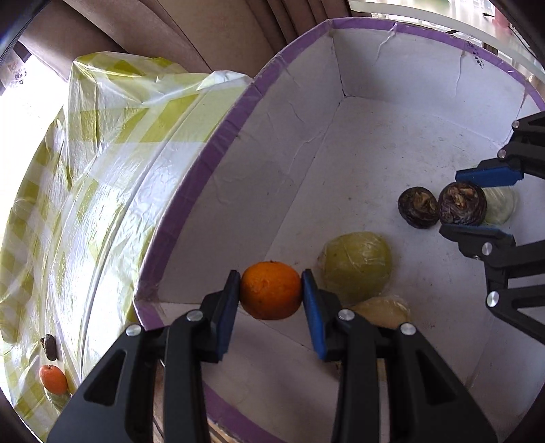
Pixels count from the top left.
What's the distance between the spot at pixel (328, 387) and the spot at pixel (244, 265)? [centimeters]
About 11.7 centimeters
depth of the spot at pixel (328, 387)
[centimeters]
About 10.3 centimeters
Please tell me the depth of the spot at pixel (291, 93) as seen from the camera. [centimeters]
About 15.0 centimeters
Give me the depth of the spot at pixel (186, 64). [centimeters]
About 28.1 centimeters
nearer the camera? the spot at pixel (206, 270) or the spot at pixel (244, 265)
The spot at pixel (206, 270)
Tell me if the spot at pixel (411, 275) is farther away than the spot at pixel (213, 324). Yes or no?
Yes
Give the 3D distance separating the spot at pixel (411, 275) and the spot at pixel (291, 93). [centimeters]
About 18.1 centimeters
